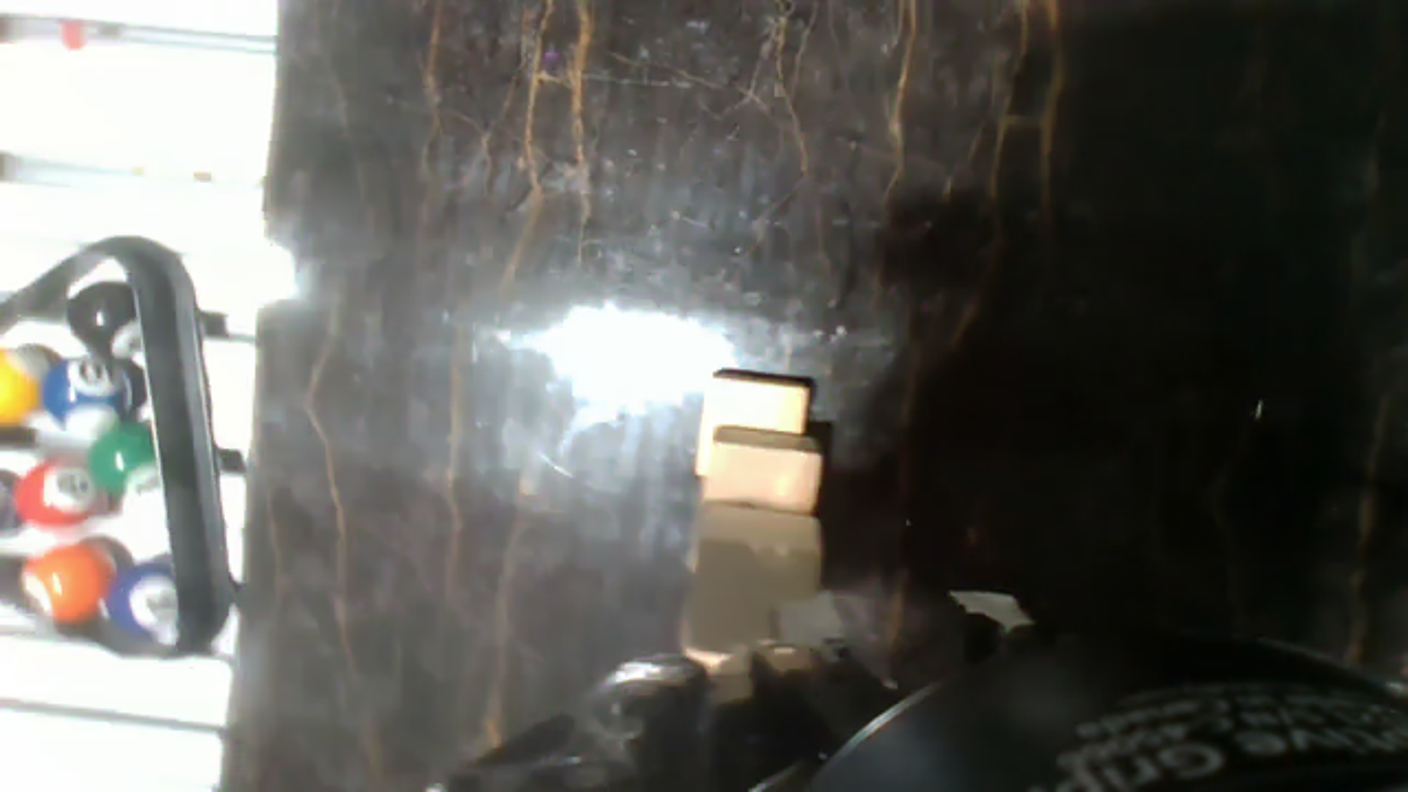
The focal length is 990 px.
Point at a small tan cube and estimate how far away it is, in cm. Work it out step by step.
Location: (751, 399)
Edges: (703, 420), (792, 433)
Size in the image = sqrt((792 - 703)**2 + (433 - 420)**2) = 90 px
Actual size ~ 3.1 cm
Distance from the camera = focal length * actual size / size in the image = 990 * 3.1 / 90 = 34.1 cm
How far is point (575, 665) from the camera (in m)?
0.35
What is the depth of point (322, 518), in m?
0.35
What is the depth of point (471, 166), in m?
0.34
